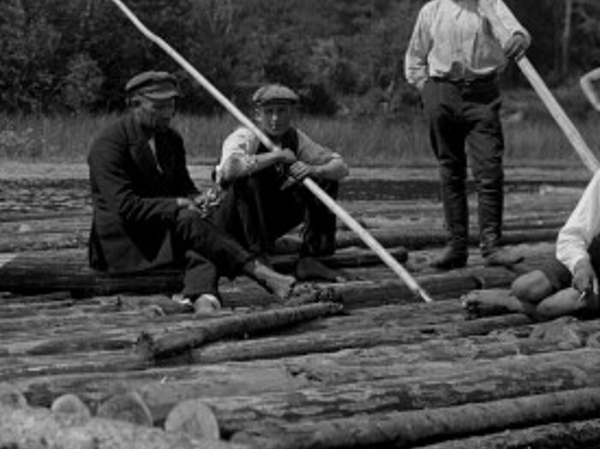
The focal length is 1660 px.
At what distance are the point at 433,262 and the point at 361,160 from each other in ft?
69.2

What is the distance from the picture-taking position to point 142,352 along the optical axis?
567cm

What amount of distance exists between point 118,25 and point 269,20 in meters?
21.4

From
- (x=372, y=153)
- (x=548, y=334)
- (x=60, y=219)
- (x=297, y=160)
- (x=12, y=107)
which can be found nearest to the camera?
(x=548, y=334)

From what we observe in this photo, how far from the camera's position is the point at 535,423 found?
16.7ft

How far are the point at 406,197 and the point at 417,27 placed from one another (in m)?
11.2

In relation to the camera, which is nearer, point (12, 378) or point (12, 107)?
point (12, 378)

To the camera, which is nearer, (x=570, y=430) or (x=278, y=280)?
(x=570, y=430)

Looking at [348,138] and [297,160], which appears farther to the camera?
[348,138]

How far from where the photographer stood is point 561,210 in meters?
14.6

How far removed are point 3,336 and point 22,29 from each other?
36.3 metres

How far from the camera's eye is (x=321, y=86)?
164 feet

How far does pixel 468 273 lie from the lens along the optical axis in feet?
27.2

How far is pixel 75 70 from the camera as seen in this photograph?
4028 centimetres

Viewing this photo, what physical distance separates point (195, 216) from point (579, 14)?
209ft

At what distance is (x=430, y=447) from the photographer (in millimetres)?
4525

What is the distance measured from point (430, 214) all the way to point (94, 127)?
54.3 feet

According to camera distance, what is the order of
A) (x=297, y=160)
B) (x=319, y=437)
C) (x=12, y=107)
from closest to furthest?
(x=319, y=437) → (x=297, y=160) → (x=12, y=107)

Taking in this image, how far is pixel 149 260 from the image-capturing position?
748cm

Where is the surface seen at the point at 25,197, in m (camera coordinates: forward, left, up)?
(18.03, 3.00, 0.30)

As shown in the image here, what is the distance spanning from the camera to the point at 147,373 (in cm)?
522

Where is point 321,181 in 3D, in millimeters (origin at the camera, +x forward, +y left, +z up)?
(8358, -109, 214)

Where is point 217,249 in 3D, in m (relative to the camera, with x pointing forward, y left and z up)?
(7.19, 0.36, -0.11)
